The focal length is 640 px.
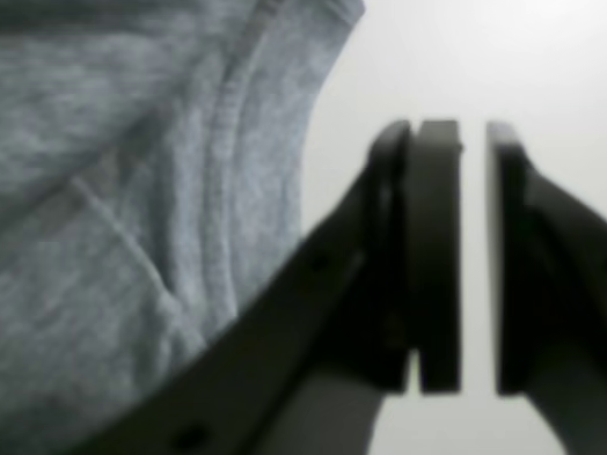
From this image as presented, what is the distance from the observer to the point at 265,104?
0.196m

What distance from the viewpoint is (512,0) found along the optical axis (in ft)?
0.703

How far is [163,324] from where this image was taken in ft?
0.605

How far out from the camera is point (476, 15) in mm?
212

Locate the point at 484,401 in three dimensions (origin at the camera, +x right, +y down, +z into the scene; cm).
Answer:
(6.3, 6.1, 21.5)

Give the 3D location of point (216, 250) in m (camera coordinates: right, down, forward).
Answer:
(-0.023, 0.007, 0.196)

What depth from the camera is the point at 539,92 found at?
217 millimetres

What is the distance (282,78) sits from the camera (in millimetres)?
197

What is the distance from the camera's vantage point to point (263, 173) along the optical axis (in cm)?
19.6

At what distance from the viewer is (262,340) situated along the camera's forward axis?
0.248 ft

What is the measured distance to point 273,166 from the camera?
0.197 m

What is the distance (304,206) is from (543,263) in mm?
123

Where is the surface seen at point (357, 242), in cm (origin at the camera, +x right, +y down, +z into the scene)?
(0.8, 0.2, 9.1)
